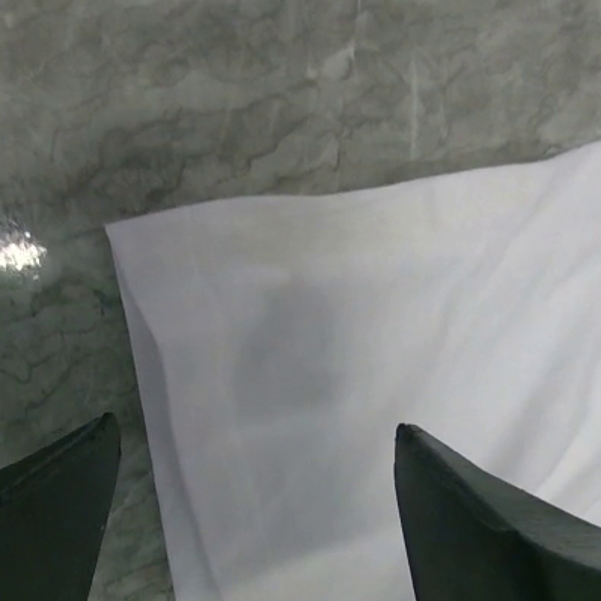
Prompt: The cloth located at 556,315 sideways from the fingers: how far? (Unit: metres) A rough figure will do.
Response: 0.11 right

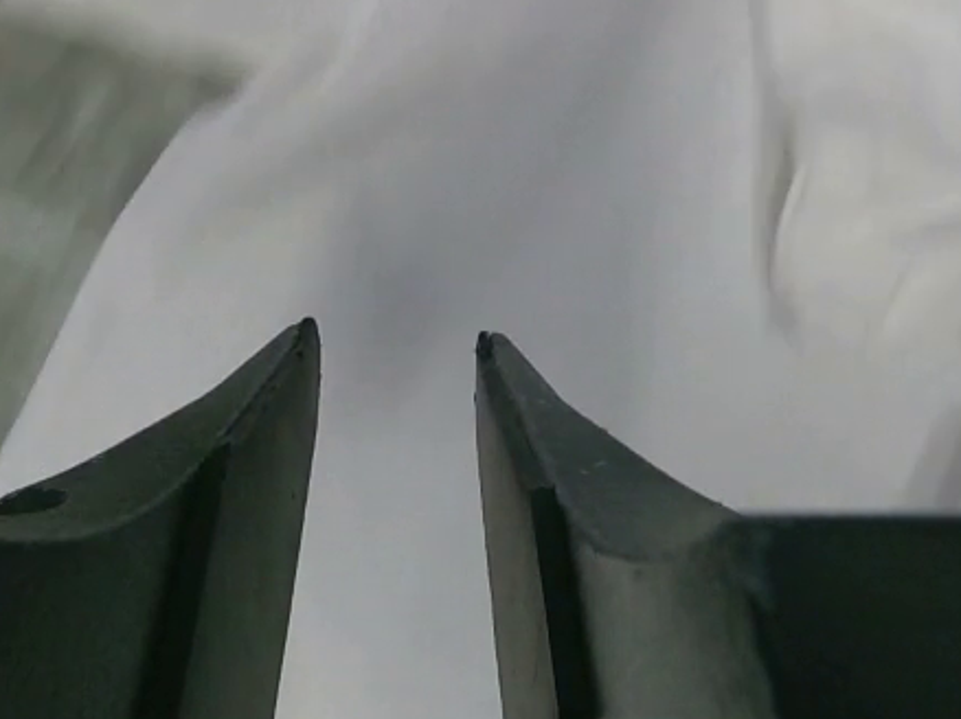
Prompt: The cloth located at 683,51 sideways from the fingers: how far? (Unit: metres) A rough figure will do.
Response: 0.08 right

